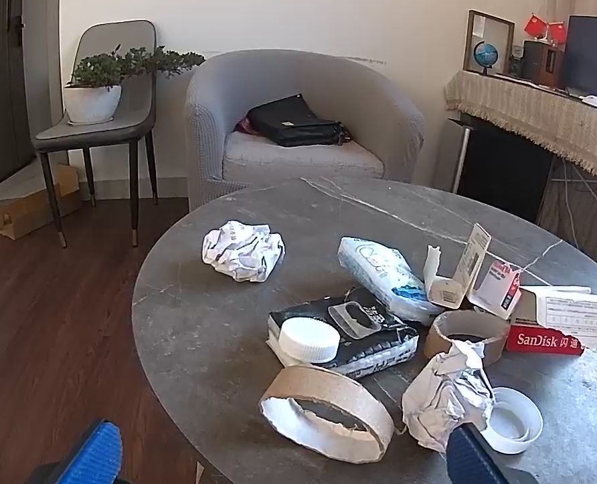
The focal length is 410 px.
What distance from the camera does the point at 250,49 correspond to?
157.8 centimetres

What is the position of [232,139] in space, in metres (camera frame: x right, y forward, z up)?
(-0.216, 1.347, 0.350)

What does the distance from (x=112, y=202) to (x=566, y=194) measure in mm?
2032

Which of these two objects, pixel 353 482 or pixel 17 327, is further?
pixel 17 327

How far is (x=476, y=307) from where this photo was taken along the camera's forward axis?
25.0 cm

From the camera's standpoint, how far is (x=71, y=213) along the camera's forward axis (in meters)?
1.653

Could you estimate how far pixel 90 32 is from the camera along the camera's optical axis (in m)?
1.422

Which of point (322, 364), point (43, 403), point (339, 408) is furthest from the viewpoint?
point (43, 403)

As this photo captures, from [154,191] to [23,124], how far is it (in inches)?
59.80

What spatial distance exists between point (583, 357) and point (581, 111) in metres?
1.019

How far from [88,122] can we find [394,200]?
1269 mm

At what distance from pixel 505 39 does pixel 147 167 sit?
1743 millimetres

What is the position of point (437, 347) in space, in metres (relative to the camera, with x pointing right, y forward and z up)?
(0.083, 0.230, -0.060)

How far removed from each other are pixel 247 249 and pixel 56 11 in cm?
182.3

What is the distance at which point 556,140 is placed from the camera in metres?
1.051

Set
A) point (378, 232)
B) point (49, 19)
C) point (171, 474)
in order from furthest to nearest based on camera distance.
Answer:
point (49, 19) → point (171, 474) → point (378, 232)

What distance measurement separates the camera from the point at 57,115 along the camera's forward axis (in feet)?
5.295

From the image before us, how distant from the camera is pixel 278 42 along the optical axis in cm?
157.5

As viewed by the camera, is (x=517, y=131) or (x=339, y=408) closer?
(x=339, y=408)

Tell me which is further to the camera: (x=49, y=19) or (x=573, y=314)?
(x=49, y=19)

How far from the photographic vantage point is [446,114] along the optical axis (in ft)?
5.771

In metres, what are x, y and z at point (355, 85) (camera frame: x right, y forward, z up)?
(0.208, 1.427, 0.580)

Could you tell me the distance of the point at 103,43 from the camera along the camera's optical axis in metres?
1.416
